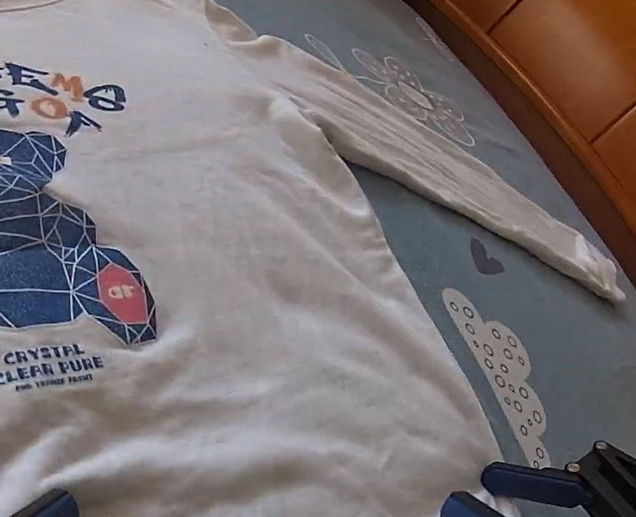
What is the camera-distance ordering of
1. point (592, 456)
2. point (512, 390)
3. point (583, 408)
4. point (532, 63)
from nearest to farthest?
point (592, 456)
point (512, 390)
point (583, 408)
point (532, 63)

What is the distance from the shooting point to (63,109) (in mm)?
243

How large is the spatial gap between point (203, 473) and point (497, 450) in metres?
0.178

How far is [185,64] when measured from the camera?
1.078ft

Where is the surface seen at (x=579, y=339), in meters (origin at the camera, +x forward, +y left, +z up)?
(0.458, -0.235, -0.063)

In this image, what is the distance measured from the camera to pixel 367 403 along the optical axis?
24.1cm

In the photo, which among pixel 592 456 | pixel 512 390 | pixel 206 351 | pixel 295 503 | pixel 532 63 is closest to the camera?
pixel 295 503

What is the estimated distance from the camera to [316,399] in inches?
8.80

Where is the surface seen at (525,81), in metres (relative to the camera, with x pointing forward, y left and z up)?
(0.825, -0.333, 0.295)

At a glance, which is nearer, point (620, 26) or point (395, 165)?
point (395, 165)

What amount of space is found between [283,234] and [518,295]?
0.232m

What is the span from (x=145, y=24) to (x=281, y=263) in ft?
0.671

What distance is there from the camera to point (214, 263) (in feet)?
0.776

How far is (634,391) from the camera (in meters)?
0.486

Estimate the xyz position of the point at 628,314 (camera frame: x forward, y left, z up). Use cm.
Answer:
(60.2, -37.8, -5.1)

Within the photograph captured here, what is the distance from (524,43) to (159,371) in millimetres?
870

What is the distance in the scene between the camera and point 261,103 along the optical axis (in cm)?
34.3

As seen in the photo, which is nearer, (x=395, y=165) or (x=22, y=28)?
(x=22, y=28)

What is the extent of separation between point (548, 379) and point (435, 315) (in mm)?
119

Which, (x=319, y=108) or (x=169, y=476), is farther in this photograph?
(x=319, y=108)

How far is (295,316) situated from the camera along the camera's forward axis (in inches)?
9.85

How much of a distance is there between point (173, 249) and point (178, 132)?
83 mm

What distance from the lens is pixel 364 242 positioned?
318 mm
